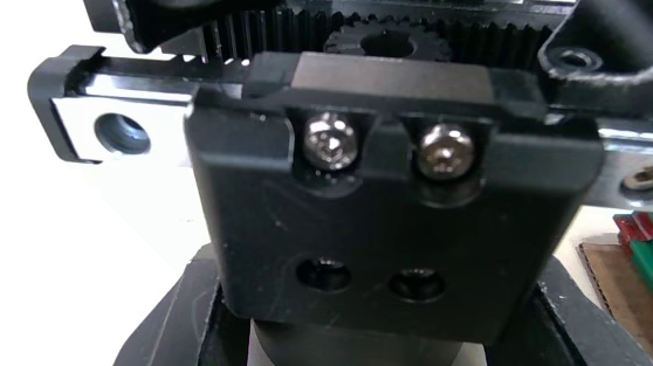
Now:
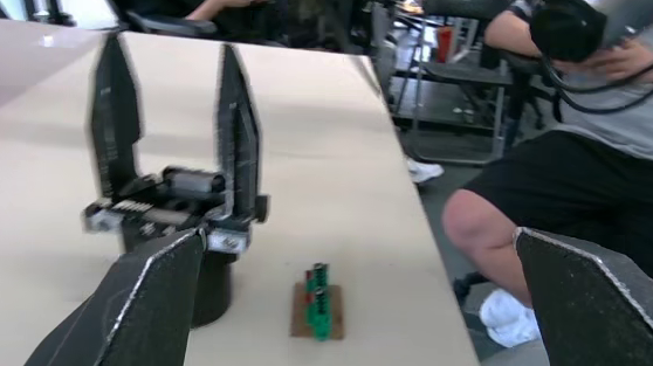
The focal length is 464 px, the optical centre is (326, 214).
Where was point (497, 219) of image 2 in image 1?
hidden
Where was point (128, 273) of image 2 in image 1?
on the gripper
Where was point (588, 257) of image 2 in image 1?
on the gripper
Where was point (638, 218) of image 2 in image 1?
out of view
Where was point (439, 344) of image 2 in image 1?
out of view
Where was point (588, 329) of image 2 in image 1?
on the gripper
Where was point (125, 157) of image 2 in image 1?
out of view
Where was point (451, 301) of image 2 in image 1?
out of view
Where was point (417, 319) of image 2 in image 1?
out of view
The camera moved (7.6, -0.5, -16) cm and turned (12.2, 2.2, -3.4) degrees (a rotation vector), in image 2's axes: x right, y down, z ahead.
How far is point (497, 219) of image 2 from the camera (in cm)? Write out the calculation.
Same point in image 1: hidden, so can't triangulate
Depth by eye ~ 91.1 cm
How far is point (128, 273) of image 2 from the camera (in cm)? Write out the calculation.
Same point in image 1: it moves with the camera, so can't triangulate
Depth by eye ~ 7.3 cm
